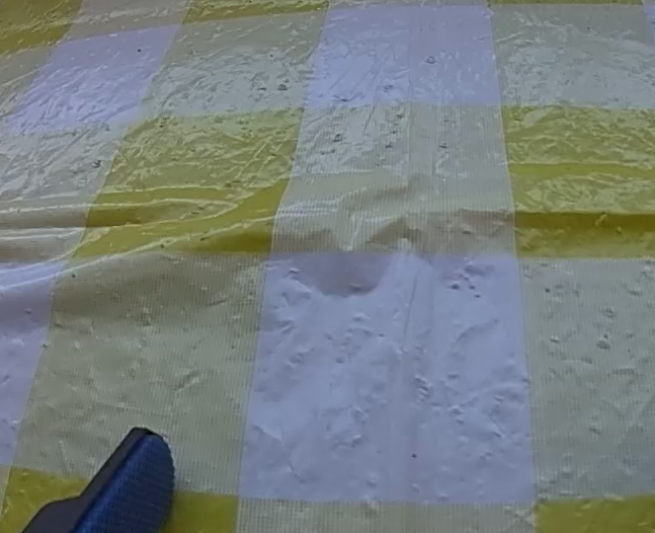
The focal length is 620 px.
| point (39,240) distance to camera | 0.165 meters. |
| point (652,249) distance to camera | 0.133 meters. |
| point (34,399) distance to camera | 0.136 meters. |
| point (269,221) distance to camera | 0.153 meters. |
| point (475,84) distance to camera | 0.176 meters. |
